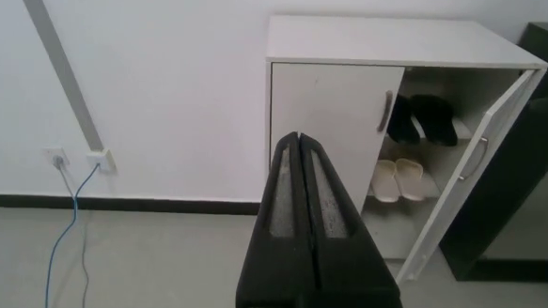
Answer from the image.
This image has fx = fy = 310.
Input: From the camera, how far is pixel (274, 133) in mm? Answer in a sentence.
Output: The camera's distance to pixel (274, 133) comes out to 652 mm.
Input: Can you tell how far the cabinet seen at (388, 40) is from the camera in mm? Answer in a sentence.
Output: From the viewpoint of this photo, the cabinet seen at (388, 40) is 636 mm away.
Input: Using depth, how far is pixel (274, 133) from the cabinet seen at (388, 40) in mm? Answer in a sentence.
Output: A straight line from pixel (274, 133) to the cabinet seen at (388, 40) would be 302 mm long.
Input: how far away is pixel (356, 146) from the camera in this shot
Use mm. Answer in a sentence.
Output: Pixel (356, 146) appears at a camera distance of 689 mm.
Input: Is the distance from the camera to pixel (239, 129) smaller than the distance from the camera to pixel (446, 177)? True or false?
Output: false
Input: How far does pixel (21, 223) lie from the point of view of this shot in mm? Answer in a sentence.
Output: As far as I can tell, pixel (21, 223) is 1228 mm from the camera.
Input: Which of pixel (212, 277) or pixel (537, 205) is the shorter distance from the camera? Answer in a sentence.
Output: Between pixel (212, 277) and pixel (537, 205), the one closer to the camera is pixel (537, 205).
